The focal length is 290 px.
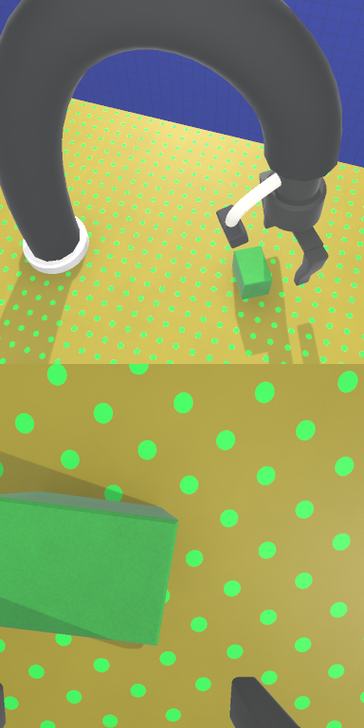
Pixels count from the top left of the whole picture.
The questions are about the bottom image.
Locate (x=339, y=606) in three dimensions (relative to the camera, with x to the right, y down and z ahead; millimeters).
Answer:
(67, 27, 143)

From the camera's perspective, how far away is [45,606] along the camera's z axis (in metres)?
0.073

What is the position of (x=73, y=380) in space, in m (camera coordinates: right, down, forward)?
(-0.041, -0.062, 0.102)

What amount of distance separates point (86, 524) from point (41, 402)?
0.065 meters

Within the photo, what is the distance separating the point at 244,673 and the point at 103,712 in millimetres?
69

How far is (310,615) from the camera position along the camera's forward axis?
0.141 metres

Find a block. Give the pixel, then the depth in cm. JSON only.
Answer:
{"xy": [77, 565], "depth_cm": 7.2}

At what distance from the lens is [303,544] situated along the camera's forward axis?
5.26 inches

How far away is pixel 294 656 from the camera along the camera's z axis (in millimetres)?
145

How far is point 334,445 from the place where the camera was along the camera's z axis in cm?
12.7

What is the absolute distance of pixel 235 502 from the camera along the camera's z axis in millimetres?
124

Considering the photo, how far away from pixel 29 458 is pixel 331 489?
12.2cm

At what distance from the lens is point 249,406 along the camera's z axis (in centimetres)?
11.7

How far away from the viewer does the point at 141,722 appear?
0.456 ft
